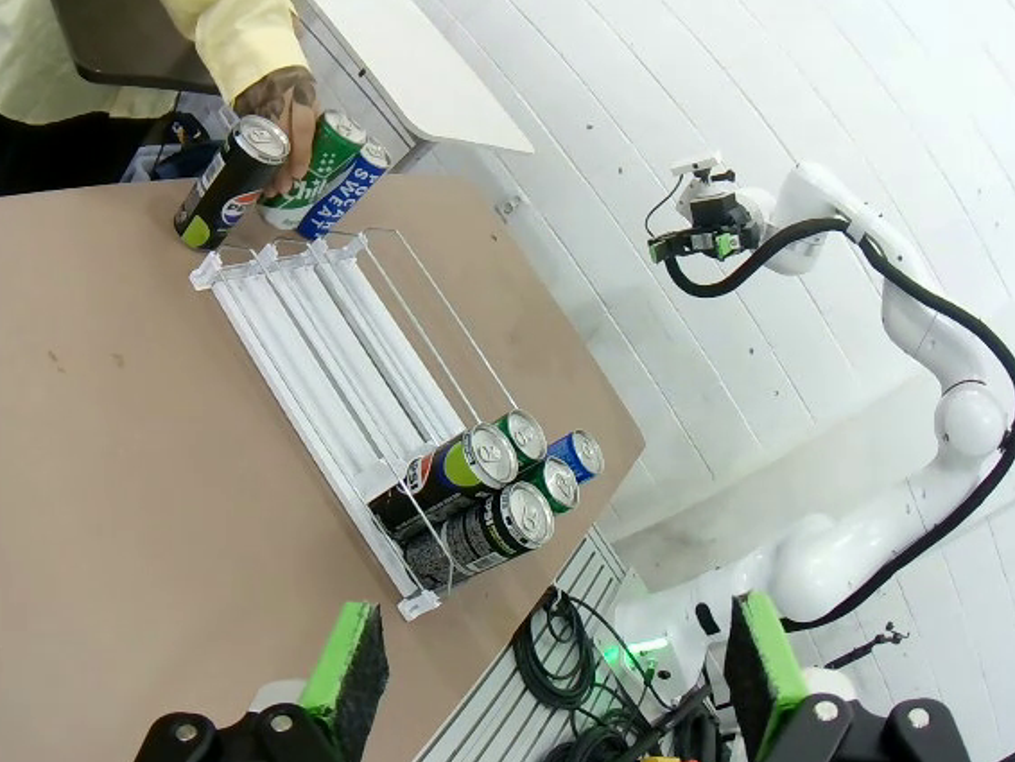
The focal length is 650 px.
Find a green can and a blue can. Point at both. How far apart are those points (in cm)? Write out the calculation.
Green can: pixel (339, 137), depth ≈ 59.9 cm
Blue can: pixel (578, 447), depth ≈ 63.6 cm
Gap in the image plane ≈ 38.7 cm
Depth gap = 63.6 - 59.9 = 3.7 cm
Straight-line distance = sqrt(gap in the image plane^2 + depth gap^2) = sqrt(38.7^2 + 3.7^2) = 38.9 cm
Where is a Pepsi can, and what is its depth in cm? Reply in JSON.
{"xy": [248, 160], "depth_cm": 51.4}
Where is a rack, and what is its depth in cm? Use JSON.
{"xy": [350, 382], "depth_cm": 64.7}
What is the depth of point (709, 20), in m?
1.684
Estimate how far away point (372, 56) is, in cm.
119.3
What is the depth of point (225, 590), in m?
0.451
